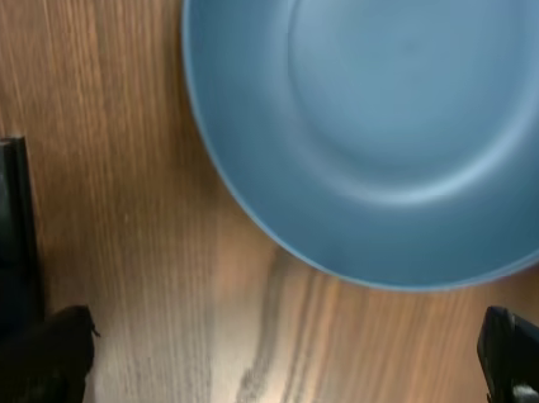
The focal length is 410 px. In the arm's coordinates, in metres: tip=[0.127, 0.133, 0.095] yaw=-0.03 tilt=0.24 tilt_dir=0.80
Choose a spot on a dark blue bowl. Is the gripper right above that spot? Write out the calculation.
Dark blue bowl: pixel (438, 90)
Where the gripper would land: (258, 223)
Error right in the image ~ 0.094 m
Error up in the image ~ 0.046 m
Image right, in the arm's axes = (cos(yaw), sin(yaw)) = (cos(-0.03), sin(-0.03)) = (1.000, -0.030)
Image up, in the arm's axes = (-sin(yaw), cos(yaw)) = (0.030, 1.000)
Move = error right * image right + error up * image up = 0.094 * (1.000, -0.030) + 0.046 * (0.030, 1.000) = (0.095, 0.043) m
Goal = tip + move = (0.127, 0.133) + (0.095, 0.043) = (0.222, 0.176) m
Length of the move = sqrt(0.095**2 + 0.043**2) = 0.104 m
Lined up (within 0.02 m)? 0.104 >= 0.02, so no
